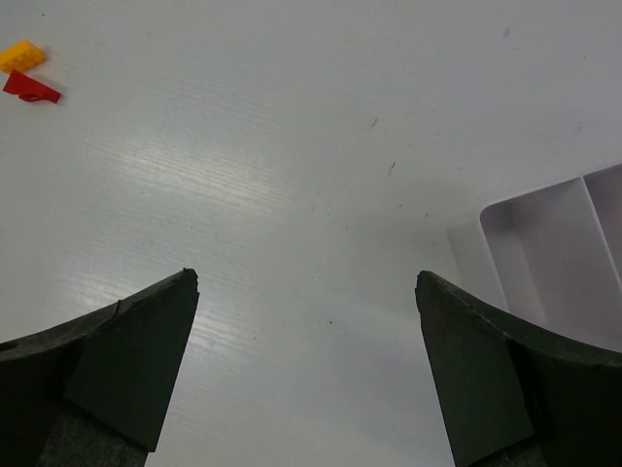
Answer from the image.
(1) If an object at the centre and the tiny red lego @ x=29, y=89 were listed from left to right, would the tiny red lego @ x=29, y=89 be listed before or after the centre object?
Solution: Before
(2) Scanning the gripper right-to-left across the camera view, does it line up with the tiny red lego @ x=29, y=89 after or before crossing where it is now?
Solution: After
